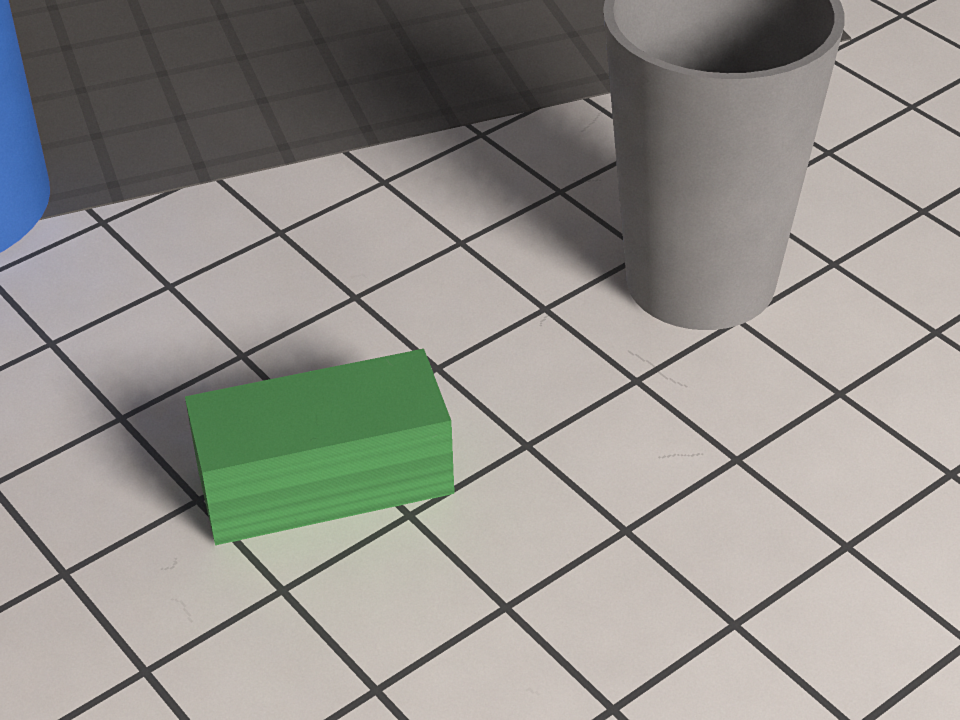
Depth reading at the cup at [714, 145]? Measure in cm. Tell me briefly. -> About 53.5 centimetres.
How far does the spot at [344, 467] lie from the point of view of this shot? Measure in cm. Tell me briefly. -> 52.3 centimetres from the camera.
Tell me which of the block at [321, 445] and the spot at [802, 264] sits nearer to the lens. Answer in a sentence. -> That's the block at [321, 445].
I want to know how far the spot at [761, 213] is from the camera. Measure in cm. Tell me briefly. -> Approximately 55.9 centimetres.
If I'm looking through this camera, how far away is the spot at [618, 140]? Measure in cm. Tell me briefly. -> 56.3 centimetres from the camera.
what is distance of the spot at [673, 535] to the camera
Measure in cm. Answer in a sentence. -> I'd say 53.0 centimetres.
